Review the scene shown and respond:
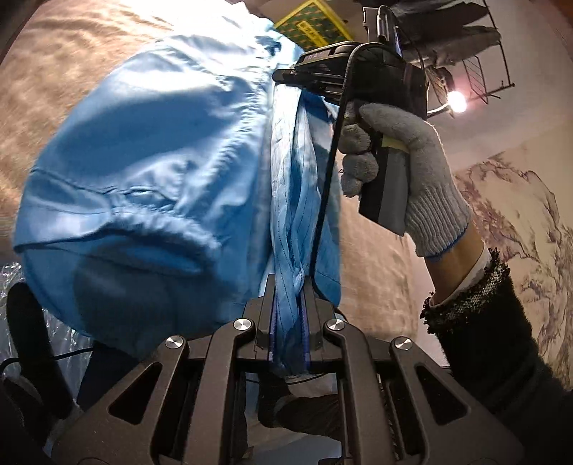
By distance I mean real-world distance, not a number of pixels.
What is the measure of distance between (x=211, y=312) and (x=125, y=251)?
0.062 metres

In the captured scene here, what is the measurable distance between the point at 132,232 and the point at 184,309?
52 mm

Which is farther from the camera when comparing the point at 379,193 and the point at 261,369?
the point at 379,193

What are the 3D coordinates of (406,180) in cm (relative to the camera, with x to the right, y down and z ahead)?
(9.0, -3.6, 14.8)

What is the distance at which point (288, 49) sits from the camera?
15.23 inches

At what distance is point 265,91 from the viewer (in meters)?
0.238

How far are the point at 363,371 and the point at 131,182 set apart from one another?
13.8 centimetres

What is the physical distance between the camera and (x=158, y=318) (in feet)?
0.321

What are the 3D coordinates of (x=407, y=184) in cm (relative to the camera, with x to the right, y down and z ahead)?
(9.1, -3.3, 14.9)

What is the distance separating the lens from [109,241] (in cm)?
8.1

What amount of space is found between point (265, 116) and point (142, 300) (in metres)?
0.198

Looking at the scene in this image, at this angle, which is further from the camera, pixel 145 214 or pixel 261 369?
pixel 145 214

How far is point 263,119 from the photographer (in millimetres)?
203

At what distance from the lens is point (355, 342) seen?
0.068m

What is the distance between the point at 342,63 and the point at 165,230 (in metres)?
0.169

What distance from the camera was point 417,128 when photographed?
126 mm

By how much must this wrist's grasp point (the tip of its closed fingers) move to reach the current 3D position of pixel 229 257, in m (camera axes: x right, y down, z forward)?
(-0.036, -0.016, 0.004)

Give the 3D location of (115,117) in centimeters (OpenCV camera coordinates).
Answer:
(-10.5, -6.7, 9.2)

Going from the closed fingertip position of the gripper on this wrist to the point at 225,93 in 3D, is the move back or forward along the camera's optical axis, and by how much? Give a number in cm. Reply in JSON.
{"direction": "forward", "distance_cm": 5.0}

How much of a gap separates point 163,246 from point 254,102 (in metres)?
0.185

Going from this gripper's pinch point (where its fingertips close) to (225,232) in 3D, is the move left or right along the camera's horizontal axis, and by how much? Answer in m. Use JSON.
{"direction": "left", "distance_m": 0.038}

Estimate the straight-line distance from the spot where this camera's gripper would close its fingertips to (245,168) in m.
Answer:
0.091

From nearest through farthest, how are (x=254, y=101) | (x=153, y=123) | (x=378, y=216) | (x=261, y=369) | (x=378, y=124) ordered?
(x=261, y=369) < (x=153, y=123) < (x=378, y=124) < (x=378, y=216) < (x=254, y=101)

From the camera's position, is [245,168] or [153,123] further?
[245,168]

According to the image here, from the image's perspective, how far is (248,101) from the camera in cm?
20.4

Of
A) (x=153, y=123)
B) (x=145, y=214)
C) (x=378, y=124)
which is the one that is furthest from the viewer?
(x=378, y=124)

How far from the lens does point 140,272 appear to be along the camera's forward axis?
0.095m
